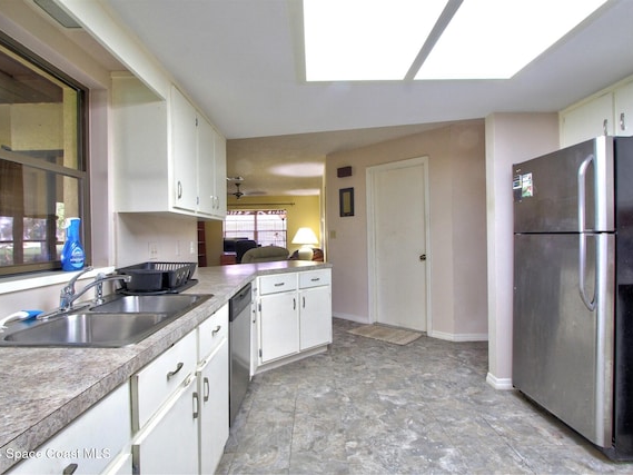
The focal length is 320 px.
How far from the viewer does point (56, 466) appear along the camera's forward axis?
0.54 m

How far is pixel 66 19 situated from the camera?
129 cm

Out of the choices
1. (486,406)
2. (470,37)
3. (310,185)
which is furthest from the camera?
(310,185)

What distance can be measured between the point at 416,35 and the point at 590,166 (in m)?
1.06

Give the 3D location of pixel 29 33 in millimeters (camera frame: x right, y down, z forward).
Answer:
(-1118, -793, 1257)

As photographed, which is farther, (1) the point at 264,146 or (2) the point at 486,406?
(1) the point at 264,146

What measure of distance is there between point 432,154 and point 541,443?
2.72 meters

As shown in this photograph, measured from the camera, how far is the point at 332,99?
6.78ft

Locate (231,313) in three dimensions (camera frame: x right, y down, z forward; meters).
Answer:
(-0.46, 0.41, 1.76)

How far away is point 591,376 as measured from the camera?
62.3 inches

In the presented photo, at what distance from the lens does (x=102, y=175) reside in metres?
1.73

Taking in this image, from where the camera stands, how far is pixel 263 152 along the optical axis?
443cm

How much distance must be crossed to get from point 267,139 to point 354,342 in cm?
249

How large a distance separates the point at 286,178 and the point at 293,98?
14.2ft

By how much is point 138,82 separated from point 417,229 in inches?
117

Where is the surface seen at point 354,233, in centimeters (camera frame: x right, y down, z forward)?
(49, -6, 423)

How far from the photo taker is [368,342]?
11.0 feet

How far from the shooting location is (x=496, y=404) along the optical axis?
2.10 meters

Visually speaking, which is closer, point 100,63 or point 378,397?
point 100,63

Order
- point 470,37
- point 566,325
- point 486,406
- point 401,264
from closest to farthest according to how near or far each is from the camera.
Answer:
point 470,37 → point 566,325 → point 486,406 → point 401,264

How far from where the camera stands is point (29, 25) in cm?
126

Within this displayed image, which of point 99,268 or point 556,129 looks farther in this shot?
point 556,129

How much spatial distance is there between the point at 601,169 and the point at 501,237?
2.61 feet
